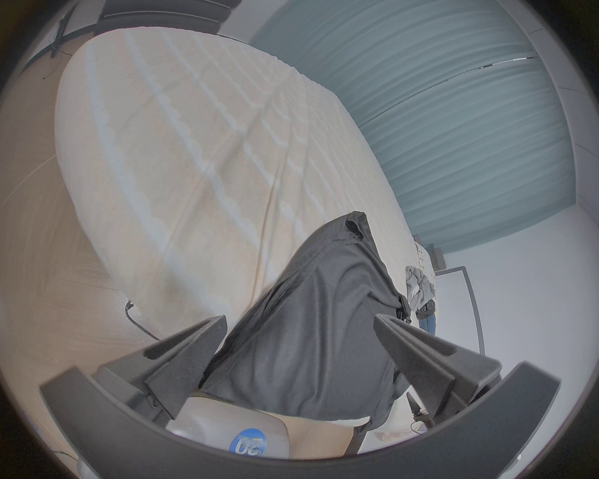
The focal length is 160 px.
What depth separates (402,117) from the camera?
41.68 inches

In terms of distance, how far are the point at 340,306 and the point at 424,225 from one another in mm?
1875

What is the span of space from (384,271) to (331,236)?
0.797 feet

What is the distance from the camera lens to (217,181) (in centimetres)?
15.1

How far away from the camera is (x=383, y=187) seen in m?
0.854

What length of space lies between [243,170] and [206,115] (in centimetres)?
8.9

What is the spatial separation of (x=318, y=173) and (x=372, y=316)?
1.050 ft

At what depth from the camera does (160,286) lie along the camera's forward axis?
10.1cm

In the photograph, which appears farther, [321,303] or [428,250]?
[428,250]

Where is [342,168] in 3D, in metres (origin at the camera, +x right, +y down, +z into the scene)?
(0.120, -0.194, 0.417)

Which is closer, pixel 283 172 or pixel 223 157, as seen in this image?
pixel 223 157

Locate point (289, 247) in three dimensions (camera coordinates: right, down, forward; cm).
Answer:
(-1.1, 1.0, 19.6)

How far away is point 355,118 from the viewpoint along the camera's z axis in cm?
124.5

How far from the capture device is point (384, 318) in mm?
81

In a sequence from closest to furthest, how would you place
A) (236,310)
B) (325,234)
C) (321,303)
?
(236,310)
(321,303)
(325,234)

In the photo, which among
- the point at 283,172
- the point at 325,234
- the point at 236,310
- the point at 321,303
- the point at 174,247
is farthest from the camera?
the point at 325,234

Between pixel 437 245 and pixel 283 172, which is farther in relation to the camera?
pixel 437 245

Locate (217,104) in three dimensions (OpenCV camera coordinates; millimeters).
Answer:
(-112, -186, 167)

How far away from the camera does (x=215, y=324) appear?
0.078 meters

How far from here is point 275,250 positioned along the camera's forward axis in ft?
0.594

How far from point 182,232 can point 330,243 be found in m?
0.207

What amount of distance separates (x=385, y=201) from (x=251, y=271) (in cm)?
79.0

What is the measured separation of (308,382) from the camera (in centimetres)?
15.7
